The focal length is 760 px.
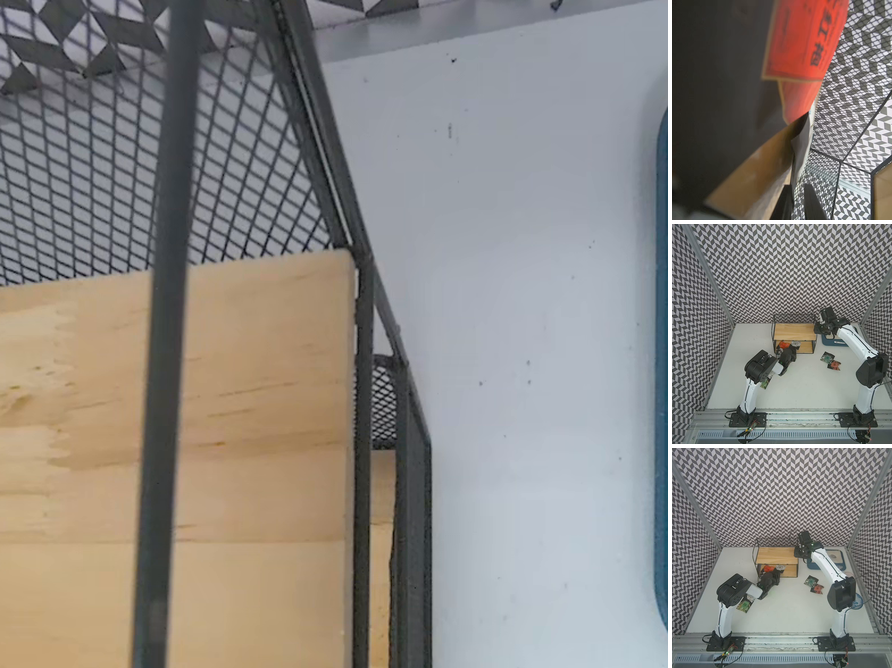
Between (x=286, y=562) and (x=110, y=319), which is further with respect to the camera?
(x=110, y=319)

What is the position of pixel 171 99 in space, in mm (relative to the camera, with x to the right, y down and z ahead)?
(-14, -18, 67)

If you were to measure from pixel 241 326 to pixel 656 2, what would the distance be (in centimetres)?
29.9

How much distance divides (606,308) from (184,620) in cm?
24.6

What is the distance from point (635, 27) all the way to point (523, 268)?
0.113m

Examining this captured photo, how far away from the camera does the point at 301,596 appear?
0.141 m

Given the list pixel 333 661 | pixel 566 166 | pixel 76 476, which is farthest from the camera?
pixel 566 166

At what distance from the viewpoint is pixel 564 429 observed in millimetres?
323

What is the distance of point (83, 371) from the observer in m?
0.167

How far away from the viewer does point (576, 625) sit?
29.7 centimetres

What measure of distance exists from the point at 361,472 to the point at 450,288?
0.672ft

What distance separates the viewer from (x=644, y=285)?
341mm

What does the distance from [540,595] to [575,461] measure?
0.052m

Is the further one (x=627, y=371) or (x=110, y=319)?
(x=627, y=371)

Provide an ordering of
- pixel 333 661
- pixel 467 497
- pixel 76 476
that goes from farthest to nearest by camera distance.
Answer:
pixel 467 497
pixel 76 476
pixel 333 661

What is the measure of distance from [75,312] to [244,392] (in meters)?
0.047

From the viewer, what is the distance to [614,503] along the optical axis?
0.312 m

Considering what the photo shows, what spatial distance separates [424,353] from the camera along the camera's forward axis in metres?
0.341

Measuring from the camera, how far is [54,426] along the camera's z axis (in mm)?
164

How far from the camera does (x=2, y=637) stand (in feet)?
0.488

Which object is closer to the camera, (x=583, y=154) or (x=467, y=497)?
(x=467, y=497)

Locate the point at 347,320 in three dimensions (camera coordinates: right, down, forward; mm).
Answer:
(2, -2, 152)

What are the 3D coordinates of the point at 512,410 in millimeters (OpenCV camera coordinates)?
(71, 32, 328)
